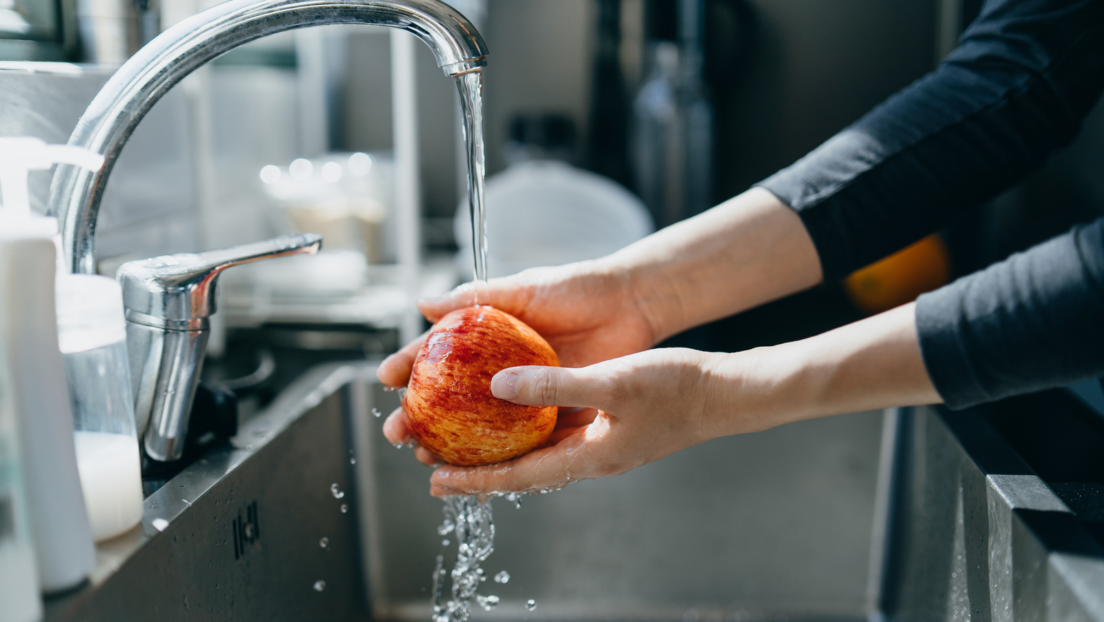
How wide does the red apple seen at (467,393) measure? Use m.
That'd be about 0.078m.
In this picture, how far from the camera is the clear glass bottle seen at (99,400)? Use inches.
I'd say 18.1in.
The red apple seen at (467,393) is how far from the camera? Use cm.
I'd estimate 53.2cm.
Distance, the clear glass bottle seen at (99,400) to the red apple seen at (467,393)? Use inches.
About 6.8in, straight-line.
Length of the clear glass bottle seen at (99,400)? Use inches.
Roughly 4.5in.
